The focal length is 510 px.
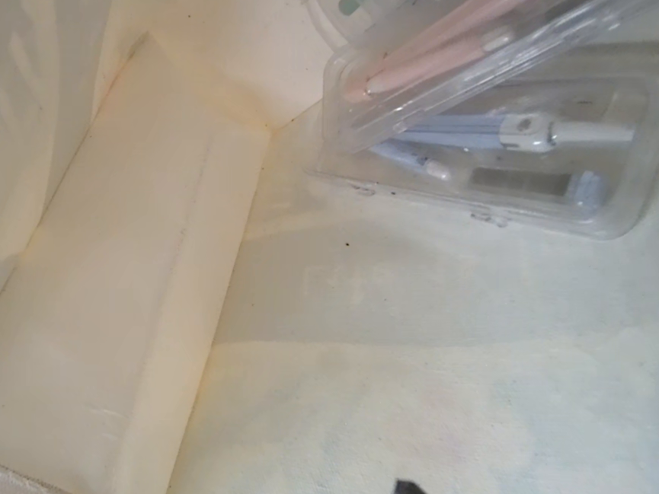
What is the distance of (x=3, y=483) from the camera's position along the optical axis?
0.540 feet

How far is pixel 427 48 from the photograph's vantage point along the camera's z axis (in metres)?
0.23

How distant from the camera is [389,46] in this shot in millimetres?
245

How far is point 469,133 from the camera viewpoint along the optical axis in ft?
0.79
